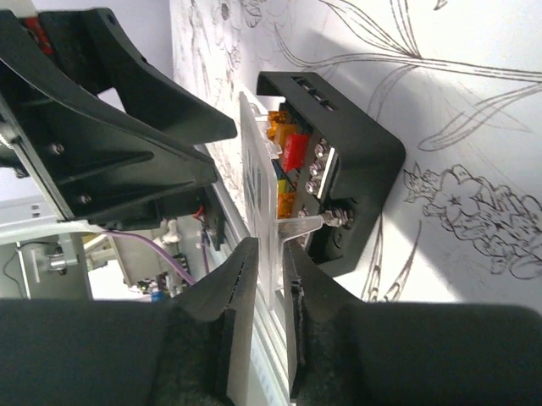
- How far are the point at (107, 221) and the point at (351, 88) from each other? I need it in cm. Say it as you would aloud.
- thirty-nine centimetres
- How far are the point at (16, 305) and the point at (228, 160) from each other? I need it in cm. Say it as you would aloud.
- thirty-six centimetres
- How far are the point at (485, 186) and the point at (283, 59) from each other? I need it in cm. Say it as you would aloud.
- sixteen centimetres
- Give me the range from the camera to the point at (228, 160). I need it in cm. Say it as you would aloud.
- thirty-eight centimetres
- How far from the camera would you say the point at (283, 59) is? I need it in cm. Say it as you would aloud.
- twenty-two centimetres
- Can you tell me whether the point at (16, 305) or the point at (454, 238) is closer to the camera?
- the point at (16, 305)
- How far into the scene is the point at (351, 88), counting from the camera? I need it in cm. Say it as you would aloud.
- sixteen centimetres
- the depth at the point at (485, 186)? I need it in cm. Say it as you would aloud.
- eleven centimetres
